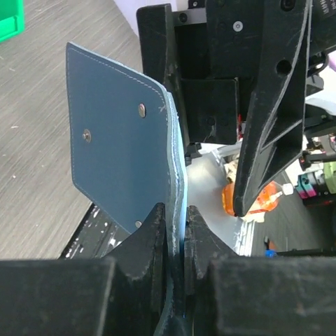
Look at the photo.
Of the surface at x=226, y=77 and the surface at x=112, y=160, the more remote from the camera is the surface at x=226, y=77.
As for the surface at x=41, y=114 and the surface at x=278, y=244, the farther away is the surface at x=278, y=244.
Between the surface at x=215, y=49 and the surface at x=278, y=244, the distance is 393.5 cm.
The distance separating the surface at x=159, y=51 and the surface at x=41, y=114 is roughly 37.3 cm.
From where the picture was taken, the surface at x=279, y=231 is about 383.6 cm away.
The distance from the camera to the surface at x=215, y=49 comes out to 18.8 cm.
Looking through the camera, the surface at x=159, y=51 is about 18.8 cm away.
